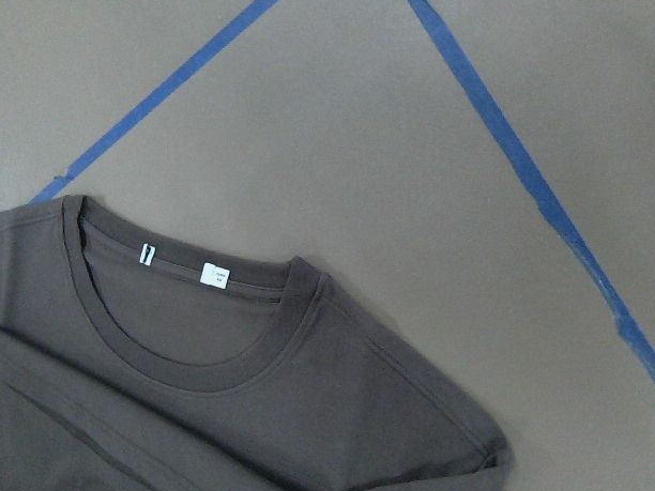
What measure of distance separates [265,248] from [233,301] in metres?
0.040

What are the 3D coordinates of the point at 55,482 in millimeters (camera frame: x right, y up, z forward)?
(-205, -179, 370)

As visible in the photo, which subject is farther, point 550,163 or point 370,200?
point 370,200

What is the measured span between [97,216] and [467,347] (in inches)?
10.13

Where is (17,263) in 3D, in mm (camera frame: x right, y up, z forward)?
(-233, -14, 371)

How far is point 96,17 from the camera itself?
336 millimetres

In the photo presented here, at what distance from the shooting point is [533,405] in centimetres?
25.6

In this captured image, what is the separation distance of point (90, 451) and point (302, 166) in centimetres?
25.9

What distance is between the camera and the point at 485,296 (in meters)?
0.261

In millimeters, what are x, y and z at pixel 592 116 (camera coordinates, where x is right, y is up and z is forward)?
(128, 63, 240)

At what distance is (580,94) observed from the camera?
0.791 feet

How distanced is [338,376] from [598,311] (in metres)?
0.143

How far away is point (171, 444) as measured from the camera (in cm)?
33.2

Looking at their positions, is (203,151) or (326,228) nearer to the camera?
(326,228)

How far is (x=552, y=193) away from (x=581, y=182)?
0.045 feet

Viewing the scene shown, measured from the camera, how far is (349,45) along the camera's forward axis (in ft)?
0.915

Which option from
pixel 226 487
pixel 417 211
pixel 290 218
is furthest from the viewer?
pixel 226 487

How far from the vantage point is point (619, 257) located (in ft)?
0.784

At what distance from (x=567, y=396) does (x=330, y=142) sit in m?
0.185

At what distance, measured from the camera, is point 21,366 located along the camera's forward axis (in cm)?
37.4

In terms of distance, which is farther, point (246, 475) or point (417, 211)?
point (246, 475)

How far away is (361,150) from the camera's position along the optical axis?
28.0cm

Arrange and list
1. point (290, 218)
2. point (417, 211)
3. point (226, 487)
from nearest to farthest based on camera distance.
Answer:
point (417, 211), point (290, 218), point (226, 487)
